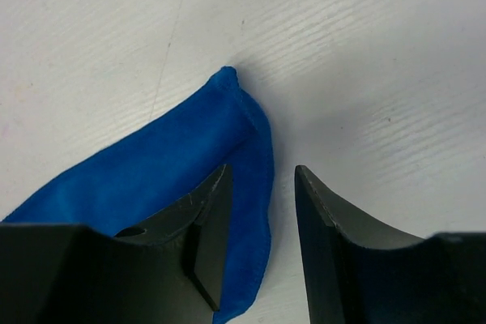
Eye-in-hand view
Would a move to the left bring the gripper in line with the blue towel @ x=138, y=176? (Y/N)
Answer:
Y
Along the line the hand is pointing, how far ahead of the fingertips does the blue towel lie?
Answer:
3.1 centimeters
